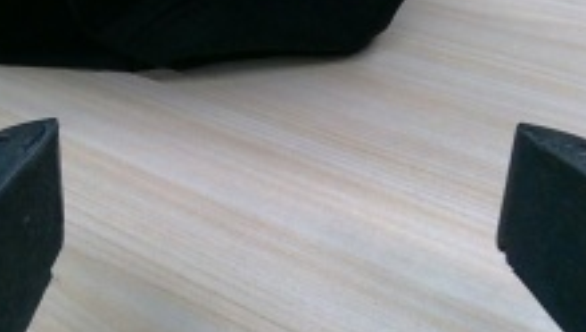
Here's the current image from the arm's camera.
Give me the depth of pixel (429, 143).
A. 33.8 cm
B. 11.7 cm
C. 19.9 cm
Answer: C.
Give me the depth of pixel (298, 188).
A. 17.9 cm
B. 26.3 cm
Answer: A.
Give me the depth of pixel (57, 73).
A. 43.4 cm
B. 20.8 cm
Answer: B.
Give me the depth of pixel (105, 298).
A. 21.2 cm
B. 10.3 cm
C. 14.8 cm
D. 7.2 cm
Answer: C.
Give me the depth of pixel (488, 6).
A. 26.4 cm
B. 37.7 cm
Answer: A.
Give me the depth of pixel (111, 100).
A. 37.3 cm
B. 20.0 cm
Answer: B.
